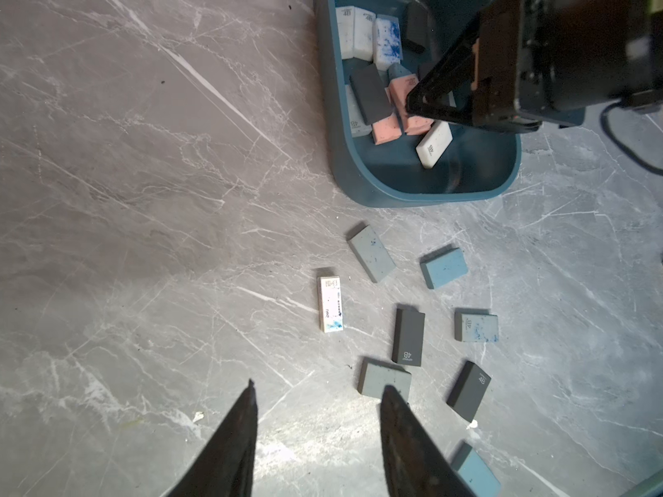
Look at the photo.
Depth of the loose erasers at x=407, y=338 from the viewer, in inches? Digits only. 10
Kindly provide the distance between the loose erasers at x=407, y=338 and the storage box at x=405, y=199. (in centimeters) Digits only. 12
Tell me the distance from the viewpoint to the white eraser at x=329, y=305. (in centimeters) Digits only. 23
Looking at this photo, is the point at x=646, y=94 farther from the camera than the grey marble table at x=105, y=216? no
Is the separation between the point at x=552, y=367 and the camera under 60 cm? yes
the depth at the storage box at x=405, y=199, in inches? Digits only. 8
